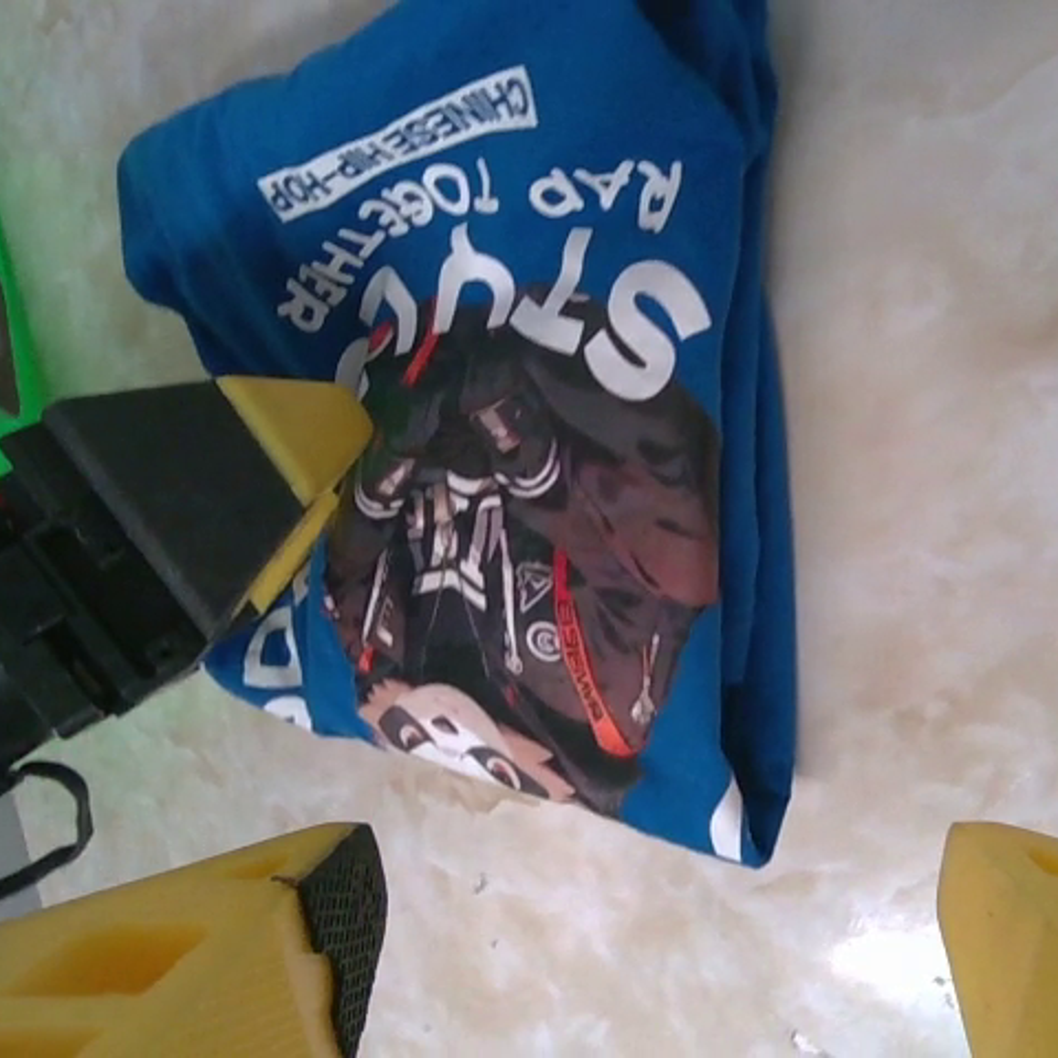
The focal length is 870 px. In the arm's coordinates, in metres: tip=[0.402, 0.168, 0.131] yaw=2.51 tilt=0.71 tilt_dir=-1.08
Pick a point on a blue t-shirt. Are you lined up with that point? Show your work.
Blue t-shirt: at (486, 219)
Spot straight below the gripper: (993, 629)
Gap right in the image ≈ -0.114 m
Gap up in the image ≈ 0.093 m
Image right, in the arm's axes = (cos(yaw), sin(yaw)) = (cos(2.51), sin(2.51)) = (-0.807, 0.590)
Image up, in the arm's axes = (-sin(yaw), cos(yaw)) = (-0.590, -0.807)
Move = gap right × image right + gap up × image up = -0.114 × (-0.807, 0.590) + 0.093 × (-0.590, -0.807) = (0.037, -0.142) m
Target = tip + move = (0.402, 0.168) + (0.037, -0.142) = (0.439, 0.026) m
Length of the move = √(0.037² + (-0.142)²) = 0.147 m
Lined up (within 0.02 m)? 0.147 ≥ 0.02, so no
